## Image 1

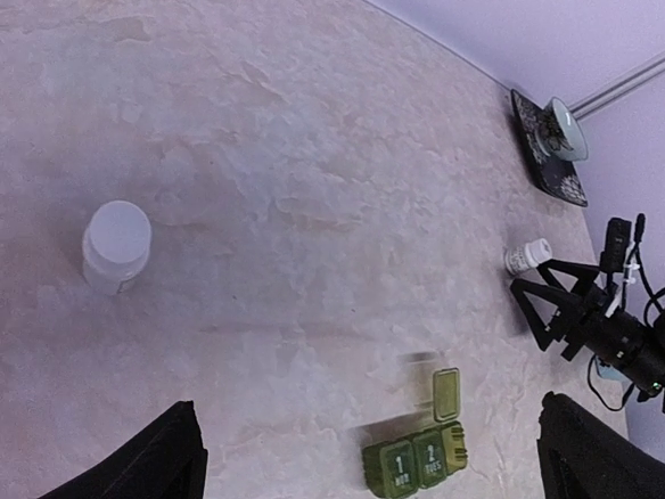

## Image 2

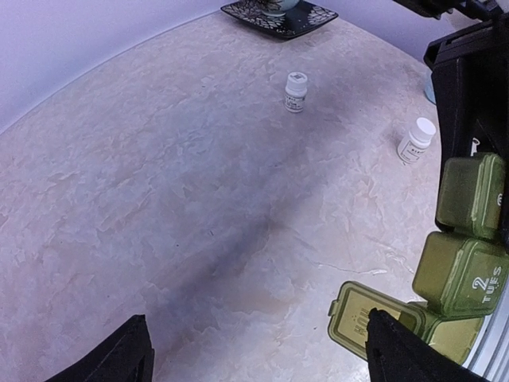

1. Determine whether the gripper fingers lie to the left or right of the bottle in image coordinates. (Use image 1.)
right
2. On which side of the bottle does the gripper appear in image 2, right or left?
left
